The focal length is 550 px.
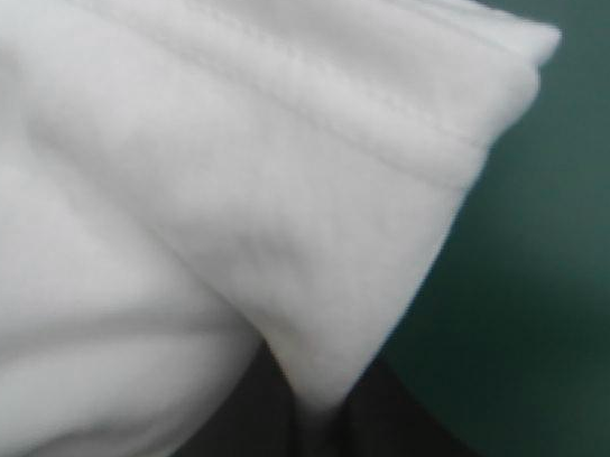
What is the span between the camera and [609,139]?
11.1cm

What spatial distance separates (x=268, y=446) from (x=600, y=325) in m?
0.08

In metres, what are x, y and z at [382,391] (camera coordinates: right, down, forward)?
(0.012, 0.026, 0.089)

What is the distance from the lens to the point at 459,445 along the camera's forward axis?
7.4 cm

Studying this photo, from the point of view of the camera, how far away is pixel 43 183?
0.11 meters

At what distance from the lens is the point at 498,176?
117 millimetres

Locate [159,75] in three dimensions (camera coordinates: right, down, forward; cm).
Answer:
(-2.5, -2.7, 9.6)

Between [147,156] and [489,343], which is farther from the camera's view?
[489,343]

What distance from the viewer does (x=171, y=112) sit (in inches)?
3.74

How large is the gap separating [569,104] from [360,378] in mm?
69

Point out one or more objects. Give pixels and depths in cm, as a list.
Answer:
- T-shirt (229, 198): 9.4 cm

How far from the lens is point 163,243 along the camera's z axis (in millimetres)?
103

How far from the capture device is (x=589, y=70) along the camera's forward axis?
0.360 ft

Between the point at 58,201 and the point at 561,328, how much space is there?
10.5cm

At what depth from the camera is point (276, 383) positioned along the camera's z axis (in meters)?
0.09

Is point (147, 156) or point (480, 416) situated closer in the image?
point (147, 156)

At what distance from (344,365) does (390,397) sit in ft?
0.04
